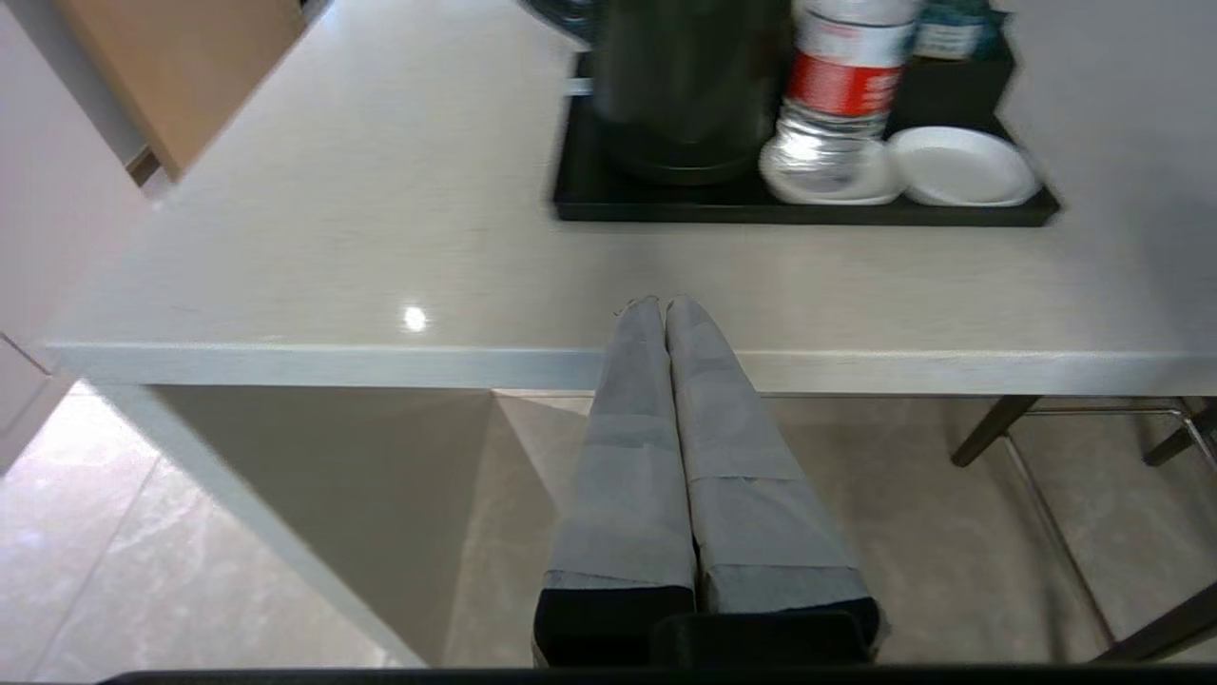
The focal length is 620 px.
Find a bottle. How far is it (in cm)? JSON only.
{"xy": [856, 31], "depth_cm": 36.1}
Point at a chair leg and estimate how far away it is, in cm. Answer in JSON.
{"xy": [974, 443], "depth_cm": 114.9}
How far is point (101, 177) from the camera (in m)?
1.508
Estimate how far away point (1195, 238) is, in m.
0.420
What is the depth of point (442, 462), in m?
1.041
